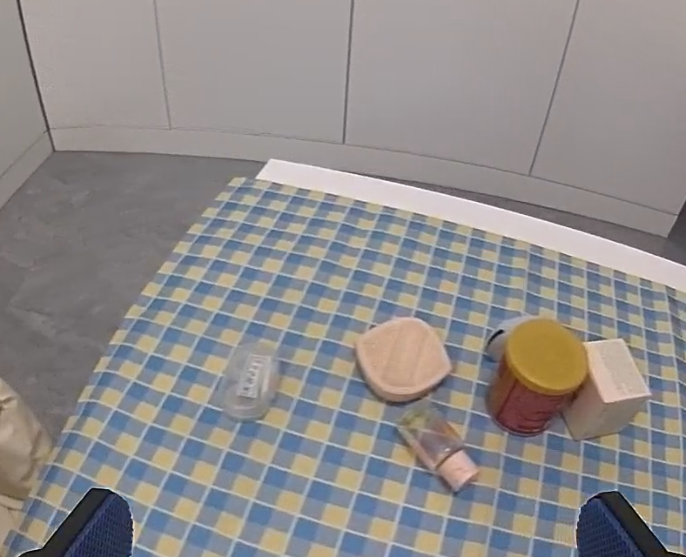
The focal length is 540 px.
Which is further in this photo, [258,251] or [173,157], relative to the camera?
[173,157]

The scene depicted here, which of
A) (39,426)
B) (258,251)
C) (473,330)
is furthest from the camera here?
(258,251)

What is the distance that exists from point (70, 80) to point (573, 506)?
1.50 meters

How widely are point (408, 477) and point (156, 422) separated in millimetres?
173

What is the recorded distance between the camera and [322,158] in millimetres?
1350

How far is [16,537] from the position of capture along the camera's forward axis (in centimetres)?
26.9

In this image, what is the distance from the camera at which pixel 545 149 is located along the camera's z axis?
120.5 cm

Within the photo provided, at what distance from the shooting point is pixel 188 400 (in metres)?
0.35

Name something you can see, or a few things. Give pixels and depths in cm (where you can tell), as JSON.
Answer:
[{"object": "cream box", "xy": [607, 388], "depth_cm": 31.3}, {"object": "pink cap", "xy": [460, 470], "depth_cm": 30.1}, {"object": "clear plastic case", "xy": [252, 379]}, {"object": "yellow lid", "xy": [535, 373], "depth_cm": 30.8}]

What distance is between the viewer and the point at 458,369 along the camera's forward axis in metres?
0.38

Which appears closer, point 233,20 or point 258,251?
point 258,251

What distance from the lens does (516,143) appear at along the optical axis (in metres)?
1.21

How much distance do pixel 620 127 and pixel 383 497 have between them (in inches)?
44.67

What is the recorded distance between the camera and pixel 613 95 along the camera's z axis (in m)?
1.06

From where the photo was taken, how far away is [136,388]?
35.5 cm

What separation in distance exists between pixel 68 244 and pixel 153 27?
1.836 ft

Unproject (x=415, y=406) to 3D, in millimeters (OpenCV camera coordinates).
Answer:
(49, 86, 353)

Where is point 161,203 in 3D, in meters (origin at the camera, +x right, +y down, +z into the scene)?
(-0.441, -0.191, 1.248)
